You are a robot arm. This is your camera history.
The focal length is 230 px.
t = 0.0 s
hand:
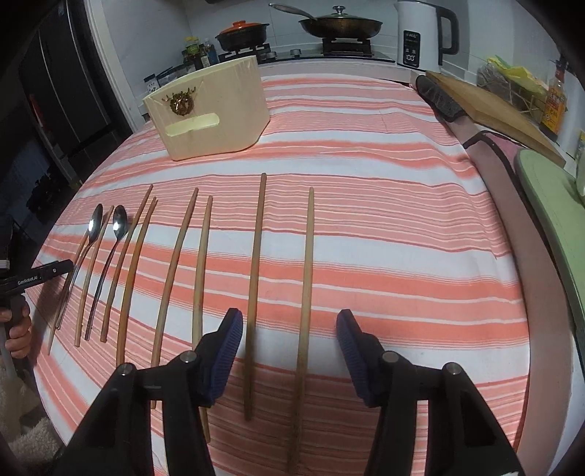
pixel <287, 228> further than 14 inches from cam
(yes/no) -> No
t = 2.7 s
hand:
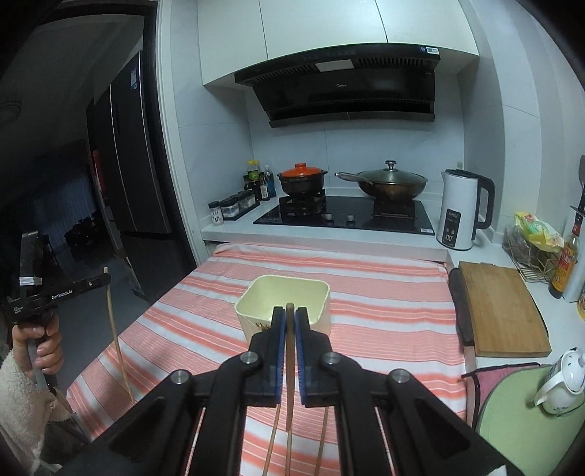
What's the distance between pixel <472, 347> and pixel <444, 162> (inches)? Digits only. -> 41.5
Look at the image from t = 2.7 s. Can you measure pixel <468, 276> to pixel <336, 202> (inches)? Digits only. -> 29.9
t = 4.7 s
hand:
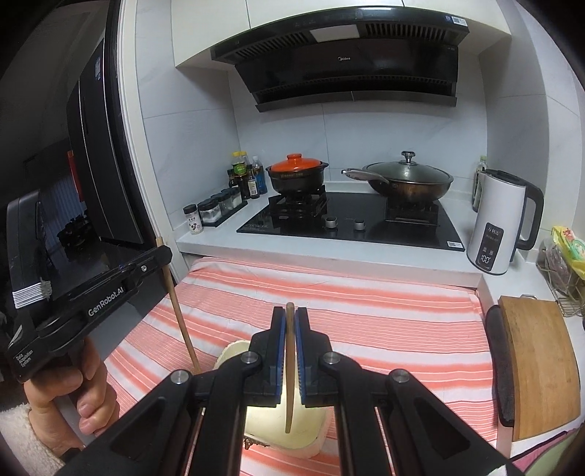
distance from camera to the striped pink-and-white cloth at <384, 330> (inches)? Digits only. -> 16.4
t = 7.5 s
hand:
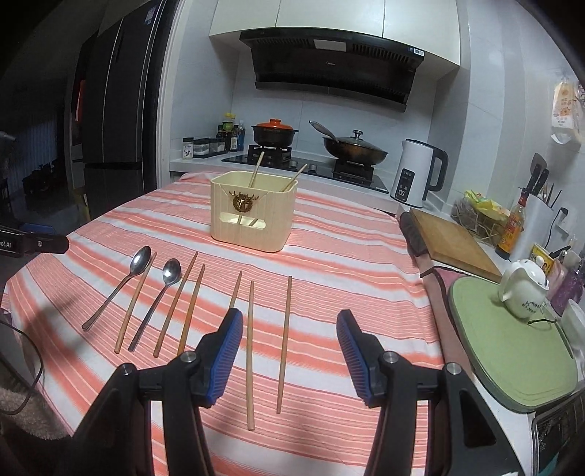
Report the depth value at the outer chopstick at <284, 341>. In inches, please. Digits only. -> 10.8
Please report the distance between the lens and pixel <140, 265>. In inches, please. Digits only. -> 13.3
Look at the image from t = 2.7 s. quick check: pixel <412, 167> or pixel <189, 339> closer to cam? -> pixel <189, 339>
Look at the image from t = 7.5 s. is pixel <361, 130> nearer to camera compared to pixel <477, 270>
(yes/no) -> No
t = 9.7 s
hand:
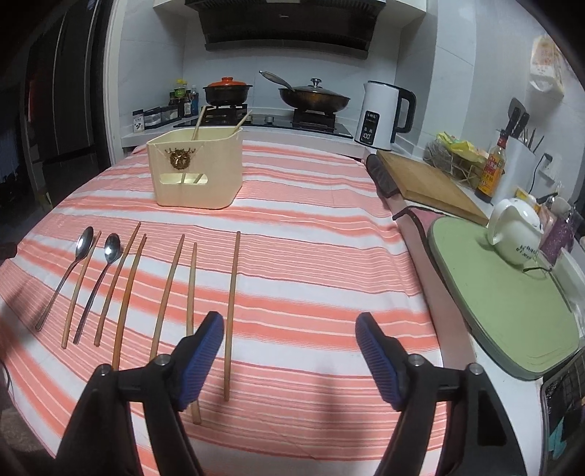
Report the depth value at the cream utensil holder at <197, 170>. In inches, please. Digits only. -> 13.1
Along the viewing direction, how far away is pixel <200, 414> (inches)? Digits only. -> 5.6
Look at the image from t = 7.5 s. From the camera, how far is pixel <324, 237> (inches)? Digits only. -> 21.0
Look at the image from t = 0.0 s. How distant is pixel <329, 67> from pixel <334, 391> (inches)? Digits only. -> 28.3
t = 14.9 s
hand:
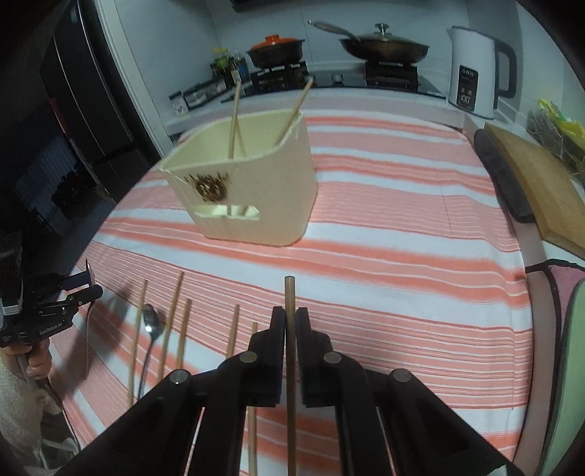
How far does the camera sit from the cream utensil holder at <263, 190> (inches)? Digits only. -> 8.3
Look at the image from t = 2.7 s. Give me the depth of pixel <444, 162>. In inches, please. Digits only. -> 37.0
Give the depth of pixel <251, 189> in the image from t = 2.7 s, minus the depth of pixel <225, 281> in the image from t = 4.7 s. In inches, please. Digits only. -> 25.2
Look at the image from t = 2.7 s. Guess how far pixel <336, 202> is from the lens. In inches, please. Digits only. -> 42.9
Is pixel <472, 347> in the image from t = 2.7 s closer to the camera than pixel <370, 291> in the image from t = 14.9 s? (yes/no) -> No
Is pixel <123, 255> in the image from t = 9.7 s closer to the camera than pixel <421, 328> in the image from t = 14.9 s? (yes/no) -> No
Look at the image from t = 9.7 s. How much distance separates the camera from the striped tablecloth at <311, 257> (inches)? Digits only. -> 12.0
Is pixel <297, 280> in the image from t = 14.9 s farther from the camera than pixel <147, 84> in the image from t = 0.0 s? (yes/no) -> No
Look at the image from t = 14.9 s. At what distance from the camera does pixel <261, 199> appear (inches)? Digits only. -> 8.6
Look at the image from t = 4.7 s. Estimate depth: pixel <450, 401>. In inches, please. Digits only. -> 9.6
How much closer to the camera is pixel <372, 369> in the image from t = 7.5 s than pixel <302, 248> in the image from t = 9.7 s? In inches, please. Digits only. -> 9.7
